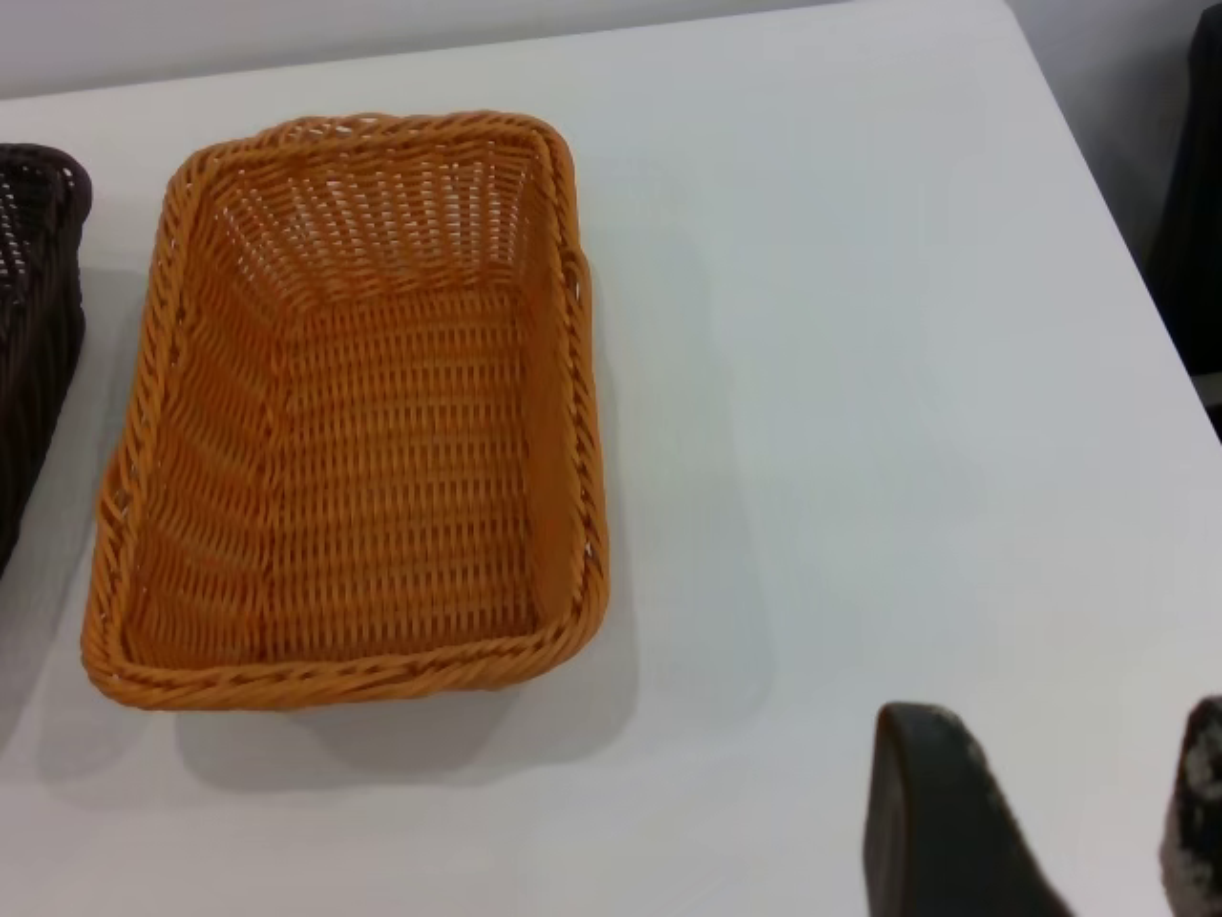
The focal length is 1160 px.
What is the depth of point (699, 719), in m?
0.48
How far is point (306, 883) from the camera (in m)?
0.46
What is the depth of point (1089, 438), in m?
0.55
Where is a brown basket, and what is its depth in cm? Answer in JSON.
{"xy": [365, 438], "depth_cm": 56.4}
